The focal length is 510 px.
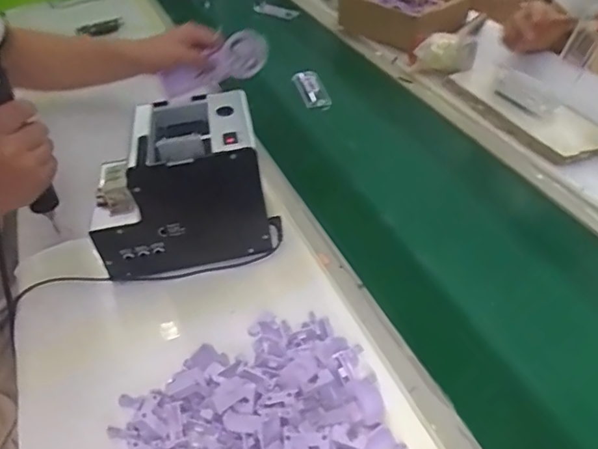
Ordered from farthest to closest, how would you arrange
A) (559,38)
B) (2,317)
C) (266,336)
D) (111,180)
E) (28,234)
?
(559,38) > (2,317) > (28,234) > (111,180) > (266,336)

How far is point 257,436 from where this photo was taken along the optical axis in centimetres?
40.4

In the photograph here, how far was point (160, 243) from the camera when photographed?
54.3 cm

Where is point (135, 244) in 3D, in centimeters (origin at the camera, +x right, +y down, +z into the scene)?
(-17.1, 2.1, 53.7)

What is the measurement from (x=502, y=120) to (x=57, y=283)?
64.8 cm

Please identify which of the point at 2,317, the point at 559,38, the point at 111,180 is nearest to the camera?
the point at 111,180

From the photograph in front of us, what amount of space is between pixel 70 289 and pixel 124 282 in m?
0.06

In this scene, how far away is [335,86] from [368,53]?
0.14 m

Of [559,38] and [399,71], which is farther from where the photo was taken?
[399,71]

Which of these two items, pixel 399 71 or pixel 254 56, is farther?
pixel 399 71

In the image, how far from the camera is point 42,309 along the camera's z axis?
57.4cm

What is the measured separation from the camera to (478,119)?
799 mm

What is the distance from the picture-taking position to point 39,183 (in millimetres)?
588

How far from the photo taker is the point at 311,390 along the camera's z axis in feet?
1.41

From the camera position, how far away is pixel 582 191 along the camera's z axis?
0.67 meters

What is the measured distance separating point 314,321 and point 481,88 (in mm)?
546

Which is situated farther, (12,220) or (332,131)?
(332,131)

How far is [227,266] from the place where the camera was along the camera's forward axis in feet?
1.88

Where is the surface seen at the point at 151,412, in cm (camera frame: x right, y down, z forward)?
(-12.2, 15.6, 42.6)

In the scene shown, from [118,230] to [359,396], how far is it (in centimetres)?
29.0

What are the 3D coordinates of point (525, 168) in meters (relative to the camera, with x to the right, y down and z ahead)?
(0.313, -0.077, 0.709)

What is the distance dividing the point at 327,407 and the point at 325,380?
0.03 m

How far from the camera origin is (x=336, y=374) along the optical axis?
44.0cm
